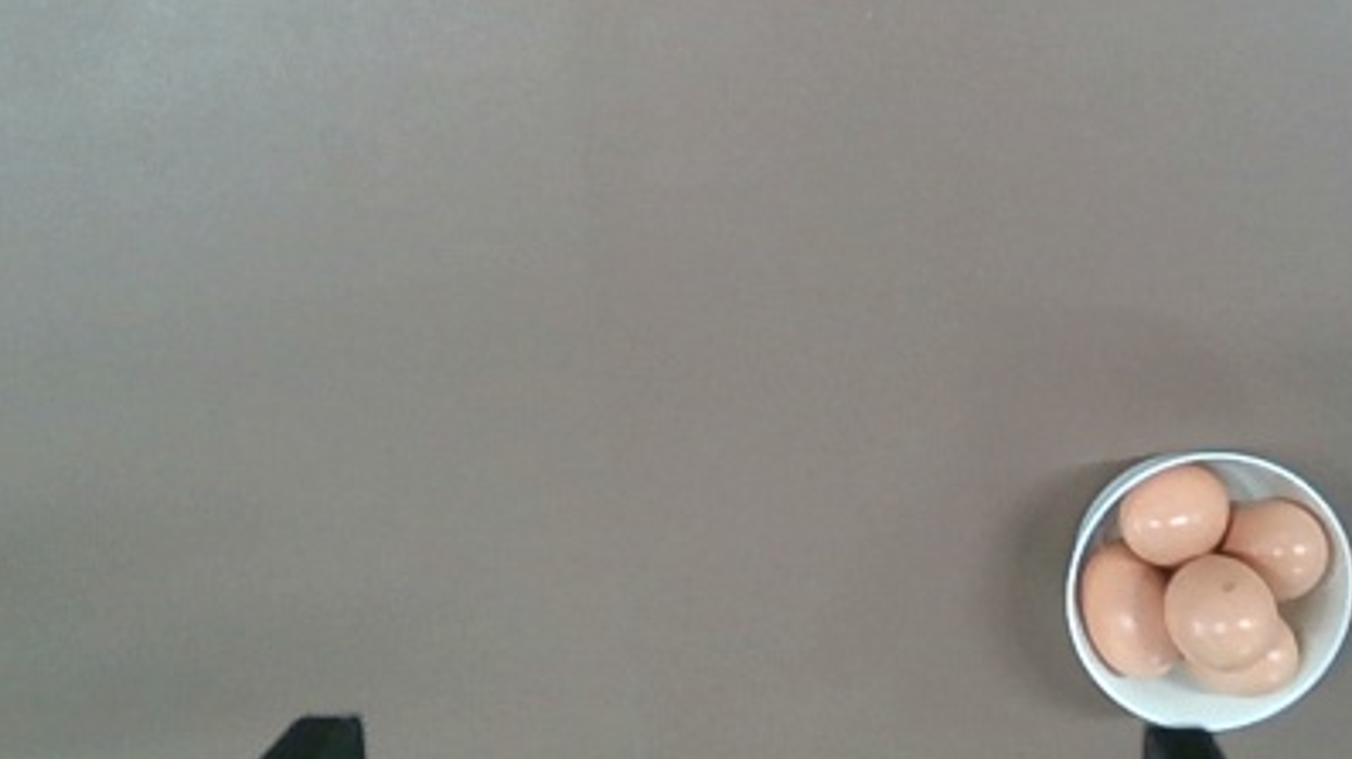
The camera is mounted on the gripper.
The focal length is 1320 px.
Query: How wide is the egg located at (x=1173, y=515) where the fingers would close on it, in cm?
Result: 4.9 cm or so.
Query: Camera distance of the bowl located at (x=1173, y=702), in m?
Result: It's about 0.541 m away.
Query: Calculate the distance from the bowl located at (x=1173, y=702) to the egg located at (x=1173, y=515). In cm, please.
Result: They're about 8.0 cm apart.
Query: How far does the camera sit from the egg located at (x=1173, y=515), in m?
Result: About 0.531 m from the camera.
